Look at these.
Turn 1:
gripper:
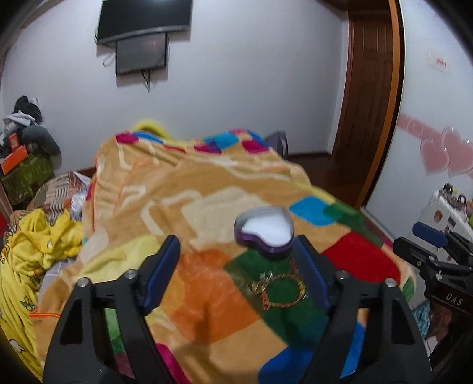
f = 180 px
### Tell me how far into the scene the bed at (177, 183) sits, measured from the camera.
42.2 cm

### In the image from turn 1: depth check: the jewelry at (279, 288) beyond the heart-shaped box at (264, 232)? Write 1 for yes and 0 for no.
0

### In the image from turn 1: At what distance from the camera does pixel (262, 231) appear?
30.6 cm

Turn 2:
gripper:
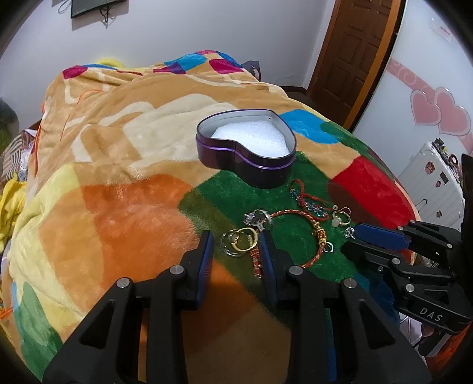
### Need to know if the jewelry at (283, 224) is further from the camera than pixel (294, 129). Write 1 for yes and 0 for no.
0

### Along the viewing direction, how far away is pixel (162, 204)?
13.7 cm

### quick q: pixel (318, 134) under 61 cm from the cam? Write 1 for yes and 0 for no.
1

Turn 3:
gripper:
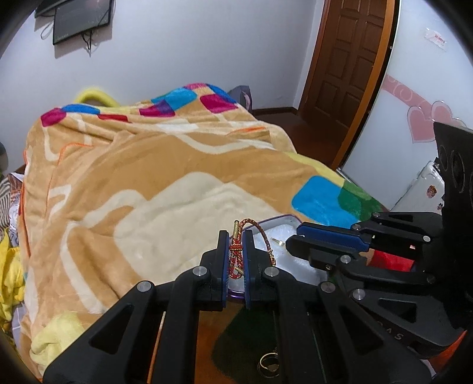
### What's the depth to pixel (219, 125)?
51.5 cm

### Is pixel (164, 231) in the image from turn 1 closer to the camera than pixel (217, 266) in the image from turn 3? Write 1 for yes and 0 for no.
0

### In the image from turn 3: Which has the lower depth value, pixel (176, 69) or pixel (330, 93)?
pixel (176, 69)

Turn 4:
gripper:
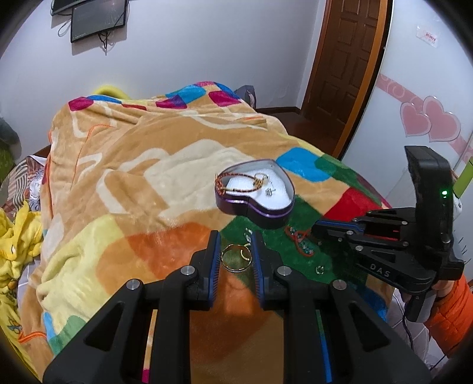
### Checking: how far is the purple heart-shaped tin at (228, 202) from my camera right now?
21.7 cm

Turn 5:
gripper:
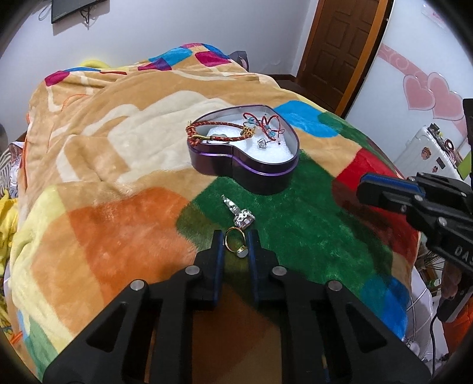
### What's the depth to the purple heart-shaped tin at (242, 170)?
14.3 cm

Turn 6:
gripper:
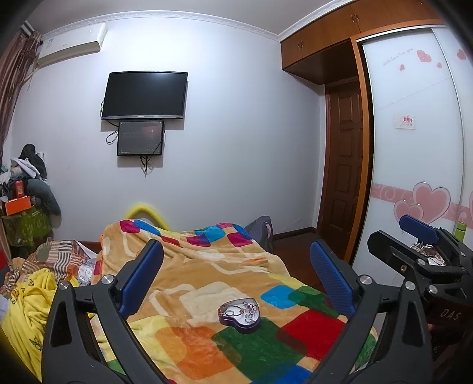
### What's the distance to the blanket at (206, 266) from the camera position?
57.1 cm

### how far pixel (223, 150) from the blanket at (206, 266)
124.9 cm

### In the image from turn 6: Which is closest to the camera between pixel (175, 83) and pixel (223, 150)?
pixel (175, 83)

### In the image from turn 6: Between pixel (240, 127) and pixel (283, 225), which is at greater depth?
pixel (283, 225)

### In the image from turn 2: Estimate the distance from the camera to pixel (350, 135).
30.4 cm

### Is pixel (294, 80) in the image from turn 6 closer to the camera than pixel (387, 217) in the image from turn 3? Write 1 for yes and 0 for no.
0

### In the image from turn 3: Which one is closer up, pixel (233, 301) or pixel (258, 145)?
pixel (233, 301)

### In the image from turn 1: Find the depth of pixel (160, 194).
39.4 cm

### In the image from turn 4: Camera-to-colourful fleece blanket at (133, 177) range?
24.8 cm

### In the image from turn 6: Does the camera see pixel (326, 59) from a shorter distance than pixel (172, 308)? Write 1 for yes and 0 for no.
0

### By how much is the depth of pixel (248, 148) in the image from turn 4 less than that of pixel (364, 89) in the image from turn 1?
101.8 cm

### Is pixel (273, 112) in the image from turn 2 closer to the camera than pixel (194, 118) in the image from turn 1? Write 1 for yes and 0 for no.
1

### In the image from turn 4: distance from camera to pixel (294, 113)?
209.5 cm

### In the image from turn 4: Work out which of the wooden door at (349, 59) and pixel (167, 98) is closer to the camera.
pixel (167, 98)

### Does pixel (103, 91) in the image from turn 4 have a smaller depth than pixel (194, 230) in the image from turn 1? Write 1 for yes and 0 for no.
0

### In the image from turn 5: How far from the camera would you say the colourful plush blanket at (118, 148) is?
17.0 cm

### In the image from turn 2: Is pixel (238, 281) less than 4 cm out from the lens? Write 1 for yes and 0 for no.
0

